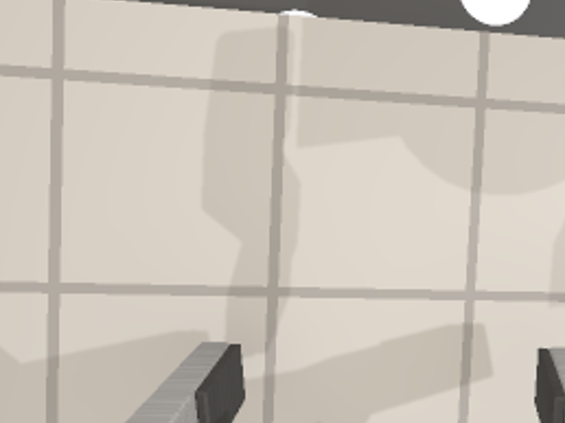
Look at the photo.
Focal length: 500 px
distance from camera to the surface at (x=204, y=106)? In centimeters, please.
Around 12.1 cm.

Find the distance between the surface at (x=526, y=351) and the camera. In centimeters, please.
Estimated at 11.4 cm.

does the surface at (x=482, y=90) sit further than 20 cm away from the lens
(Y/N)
N

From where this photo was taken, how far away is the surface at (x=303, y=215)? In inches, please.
About 4.7 in from the camera.

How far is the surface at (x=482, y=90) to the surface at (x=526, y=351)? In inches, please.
About 2.5 in, straight-line.

